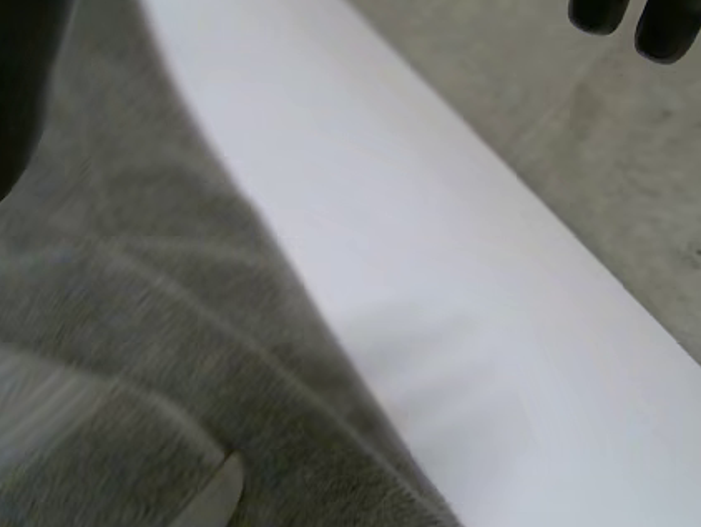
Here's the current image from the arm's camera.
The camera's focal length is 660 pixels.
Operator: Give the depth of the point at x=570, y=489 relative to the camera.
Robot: 396 mm
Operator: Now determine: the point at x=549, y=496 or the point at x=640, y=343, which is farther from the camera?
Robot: the point at x=640, y=343
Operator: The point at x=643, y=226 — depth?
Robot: 625 mm
